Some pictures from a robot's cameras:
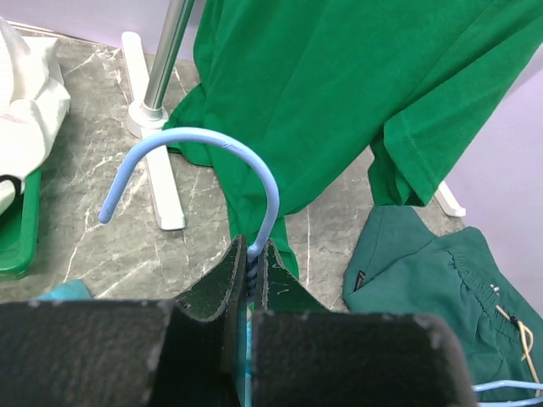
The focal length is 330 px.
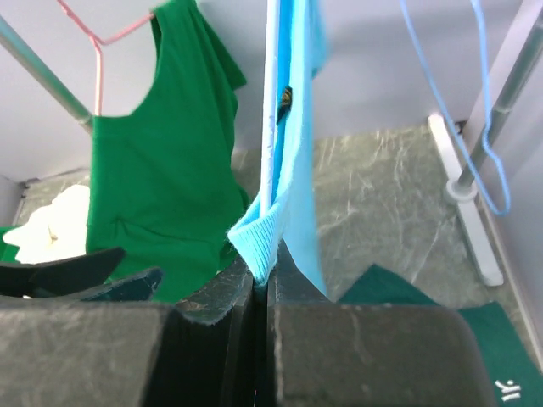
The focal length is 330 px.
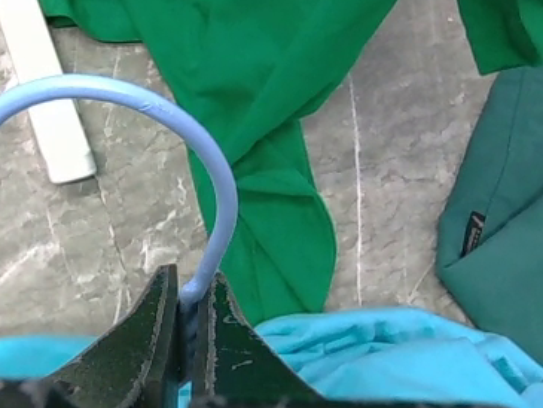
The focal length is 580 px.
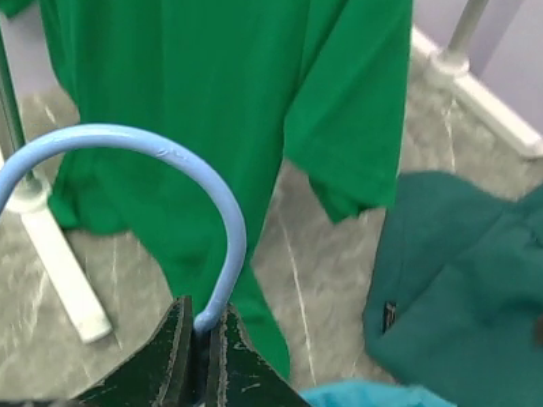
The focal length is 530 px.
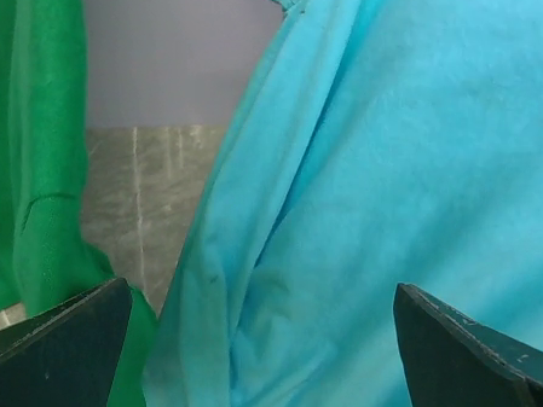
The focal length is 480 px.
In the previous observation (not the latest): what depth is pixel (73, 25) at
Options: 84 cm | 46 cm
46 cm
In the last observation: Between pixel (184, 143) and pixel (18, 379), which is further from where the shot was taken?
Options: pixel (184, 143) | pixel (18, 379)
pixel (184, 143)
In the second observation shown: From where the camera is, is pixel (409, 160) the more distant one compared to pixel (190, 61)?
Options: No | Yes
Yes
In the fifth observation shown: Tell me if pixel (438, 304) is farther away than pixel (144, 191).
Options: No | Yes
No
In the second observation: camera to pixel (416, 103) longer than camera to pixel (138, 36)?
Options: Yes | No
Yes
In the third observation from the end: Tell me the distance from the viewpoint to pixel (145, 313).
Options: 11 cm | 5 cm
11 cm
